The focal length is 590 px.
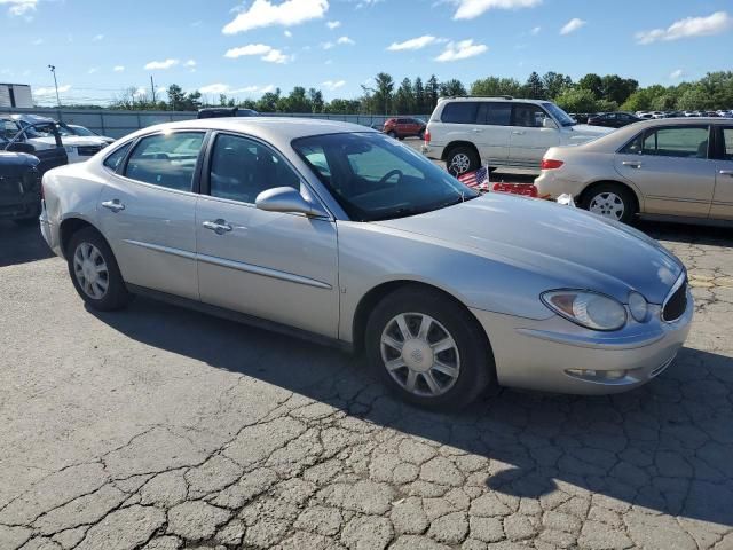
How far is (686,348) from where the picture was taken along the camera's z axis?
411 cm

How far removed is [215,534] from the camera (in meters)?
2.40

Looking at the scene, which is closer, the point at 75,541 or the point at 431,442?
the point at 75,541

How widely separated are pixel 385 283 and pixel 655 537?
1.71 m

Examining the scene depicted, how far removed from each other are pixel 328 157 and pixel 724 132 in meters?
5.50

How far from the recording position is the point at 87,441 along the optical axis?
305 centimetres

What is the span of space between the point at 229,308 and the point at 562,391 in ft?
7.30

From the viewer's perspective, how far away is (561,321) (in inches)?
112

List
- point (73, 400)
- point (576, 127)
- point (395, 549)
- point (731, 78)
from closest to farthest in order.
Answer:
point (395, 549) → point (73, 400) → point (576, 127) → point (731, 78)

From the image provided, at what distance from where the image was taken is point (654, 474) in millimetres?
2752

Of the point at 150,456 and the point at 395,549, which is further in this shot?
the point at 150,456

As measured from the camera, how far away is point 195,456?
2.91 meters

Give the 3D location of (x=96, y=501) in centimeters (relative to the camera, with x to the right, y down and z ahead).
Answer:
(-118, 99, 258)

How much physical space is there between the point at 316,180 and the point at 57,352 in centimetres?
224

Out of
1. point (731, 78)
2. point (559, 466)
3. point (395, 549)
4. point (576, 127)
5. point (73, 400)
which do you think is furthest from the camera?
point (731, 78)

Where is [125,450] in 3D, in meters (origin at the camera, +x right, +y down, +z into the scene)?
(-1.21, 0.88, 2.96)

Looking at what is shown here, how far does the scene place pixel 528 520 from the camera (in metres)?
2.45

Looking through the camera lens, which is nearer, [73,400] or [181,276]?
[73,400]

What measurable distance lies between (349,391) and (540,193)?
17.6 feet

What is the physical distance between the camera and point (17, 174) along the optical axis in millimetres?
7816

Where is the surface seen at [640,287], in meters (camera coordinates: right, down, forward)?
(1.40, 0.06, 3.03)

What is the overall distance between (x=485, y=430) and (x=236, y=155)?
239 cm

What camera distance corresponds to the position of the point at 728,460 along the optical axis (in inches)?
112
